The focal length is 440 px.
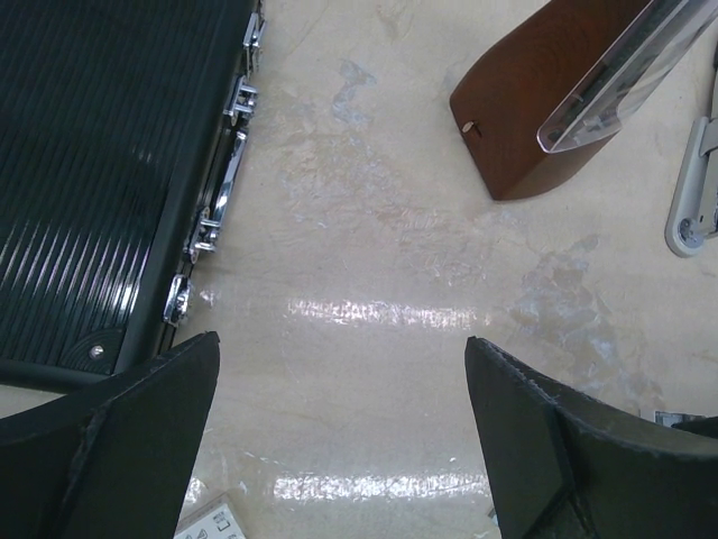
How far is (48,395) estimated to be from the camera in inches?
10.32

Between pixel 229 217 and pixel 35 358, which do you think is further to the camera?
pixel 229 217

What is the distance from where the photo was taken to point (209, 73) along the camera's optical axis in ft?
0.87

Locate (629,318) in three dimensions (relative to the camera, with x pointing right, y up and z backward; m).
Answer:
(0.227, -0.039, -0.374)

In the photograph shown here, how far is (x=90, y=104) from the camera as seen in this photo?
24.3 centimetres

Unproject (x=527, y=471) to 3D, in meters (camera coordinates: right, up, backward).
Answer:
(0.035, -0.043, -0.094)

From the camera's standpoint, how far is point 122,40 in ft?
0.83

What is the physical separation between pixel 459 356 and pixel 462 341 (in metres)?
0.01

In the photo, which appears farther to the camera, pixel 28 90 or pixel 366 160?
pixel 366 160

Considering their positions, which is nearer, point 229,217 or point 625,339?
point 229,217

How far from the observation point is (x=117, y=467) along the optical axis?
8.6 centimetres

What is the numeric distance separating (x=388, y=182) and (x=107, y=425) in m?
0.29

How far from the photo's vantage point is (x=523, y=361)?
1.123ft

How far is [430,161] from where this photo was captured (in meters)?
0.36

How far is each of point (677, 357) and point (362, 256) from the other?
291mm

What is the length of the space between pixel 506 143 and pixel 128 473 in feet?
1.03

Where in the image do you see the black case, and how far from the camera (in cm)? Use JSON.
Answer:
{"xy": [102, 168], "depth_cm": 23.8}

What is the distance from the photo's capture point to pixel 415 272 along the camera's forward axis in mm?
335
